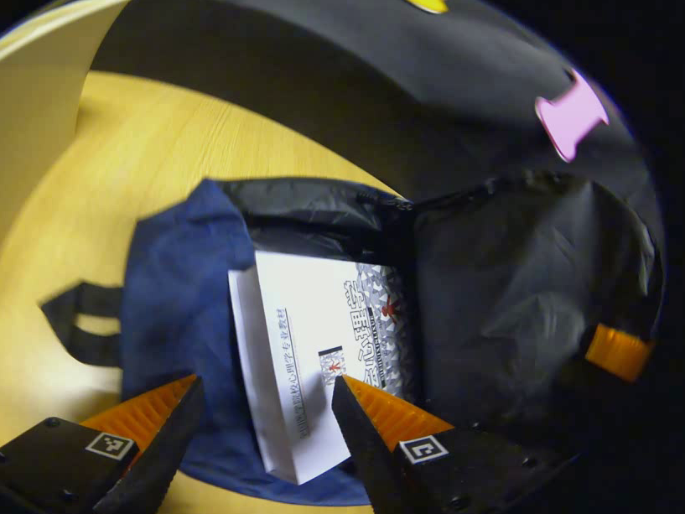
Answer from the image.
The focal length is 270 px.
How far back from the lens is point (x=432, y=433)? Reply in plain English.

Approximately 0.082 m.

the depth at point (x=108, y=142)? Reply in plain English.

Maybe 0.161 m.

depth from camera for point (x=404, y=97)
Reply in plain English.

That's 0.308 m.

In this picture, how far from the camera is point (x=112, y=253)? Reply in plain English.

I'd say 0.138 m.

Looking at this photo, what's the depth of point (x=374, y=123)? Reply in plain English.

The camera is 0.357 m from point (x=374, y=123).

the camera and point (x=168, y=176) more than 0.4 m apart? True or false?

false

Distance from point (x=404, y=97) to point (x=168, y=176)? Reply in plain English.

Estimated: 0.327 m.

